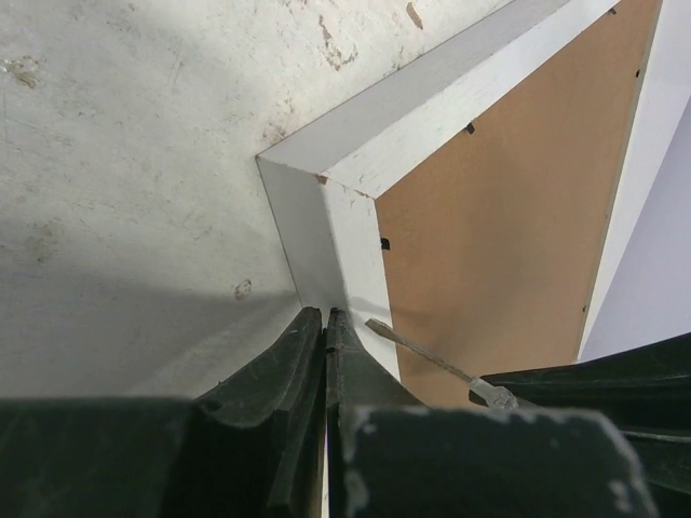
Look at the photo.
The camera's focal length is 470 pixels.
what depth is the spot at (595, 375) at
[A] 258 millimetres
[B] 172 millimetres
[B] 172 millimetres

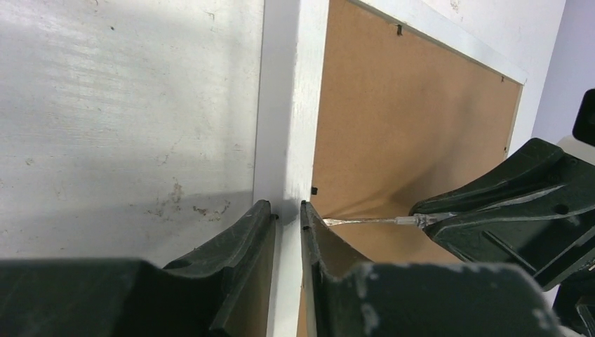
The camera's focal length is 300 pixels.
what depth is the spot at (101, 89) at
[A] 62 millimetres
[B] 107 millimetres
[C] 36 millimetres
[B] 107 millimetres

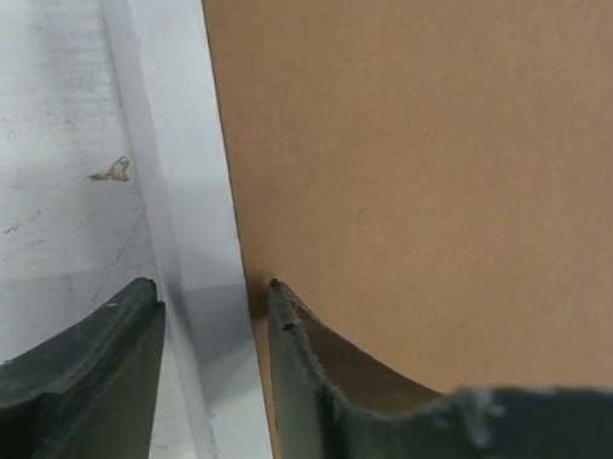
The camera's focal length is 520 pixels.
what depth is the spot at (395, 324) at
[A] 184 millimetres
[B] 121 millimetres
[A] 184 millimetres

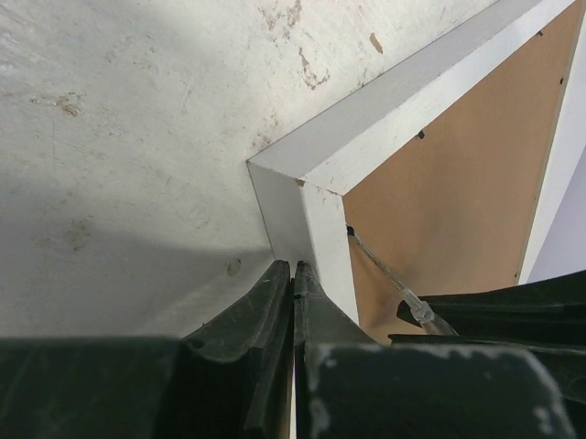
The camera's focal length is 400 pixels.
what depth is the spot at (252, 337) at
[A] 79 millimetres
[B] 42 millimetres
[A] 79 millimetres

